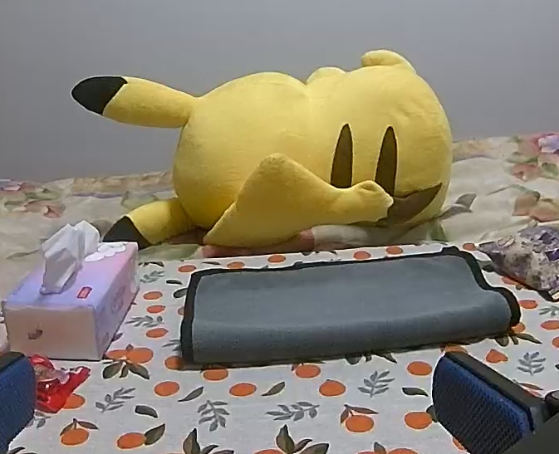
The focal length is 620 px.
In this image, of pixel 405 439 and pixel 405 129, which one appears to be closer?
pixel 405 439

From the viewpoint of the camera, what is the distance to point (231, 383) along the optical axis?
0.49m

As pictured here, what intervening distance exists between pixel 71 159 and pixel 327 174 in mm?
1310

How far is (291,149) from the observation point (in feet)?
2.63

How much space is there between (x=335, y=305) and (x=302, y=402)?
141 mm

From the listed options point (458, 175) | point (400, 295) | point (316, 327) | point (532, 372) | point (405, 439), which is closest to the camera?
point (405, 439)

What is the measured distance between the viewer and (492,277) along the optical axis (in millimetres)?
654

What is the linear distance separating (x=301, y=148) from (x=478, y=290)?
0.33 meters

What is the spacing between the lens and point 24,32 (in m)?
1.75

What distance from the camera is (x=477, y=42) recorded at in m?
1.87

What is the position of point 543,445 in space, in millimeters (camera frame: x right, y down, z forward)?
(39, 32, 80)

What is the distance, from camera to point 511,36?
1866 millimetres

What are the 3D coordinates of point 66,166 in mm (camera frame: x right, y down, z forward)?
(-685, -194, 1905)

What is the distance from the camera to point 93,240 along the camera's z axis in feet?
2.03

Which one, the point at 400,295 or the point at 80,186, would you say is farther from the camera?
the point at 80,186

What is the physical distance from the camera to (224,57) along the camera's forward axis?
183.5 cm

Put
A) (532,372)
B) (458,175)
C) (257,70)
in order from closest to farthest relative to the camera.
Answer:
(532,372) < (458,175) < (257,70)

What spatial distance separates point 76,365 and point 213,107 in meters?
0.43

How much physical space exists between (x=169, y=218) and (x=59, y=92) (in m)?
1.17

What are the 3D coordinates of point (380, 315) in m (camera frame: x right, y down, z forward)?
(0.092, 0.080, 0.551)

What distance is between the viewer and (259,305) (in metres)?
0.59

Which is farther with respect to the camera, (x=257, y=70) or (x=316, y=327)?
(x=257, y=70)

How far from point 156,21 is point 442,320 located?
152.7cm
